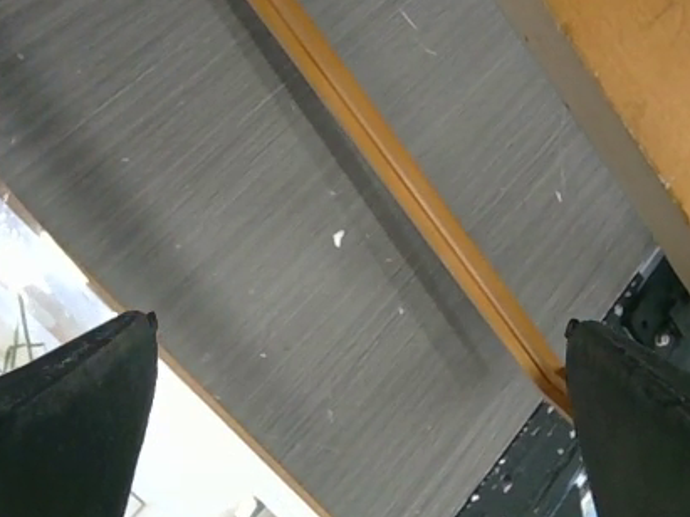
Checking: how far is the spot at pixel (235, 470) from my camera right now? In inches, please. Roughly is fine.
16 in.
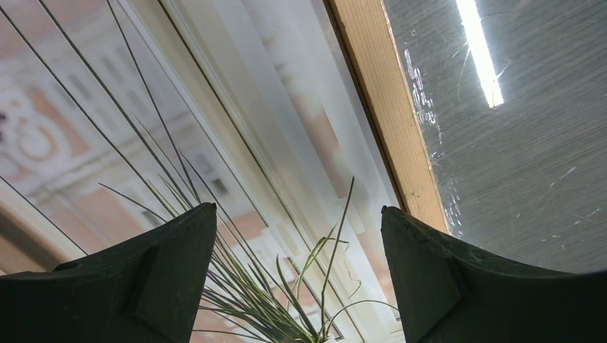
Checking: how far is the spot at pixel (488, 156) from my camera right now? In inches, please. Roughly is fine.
6 in.
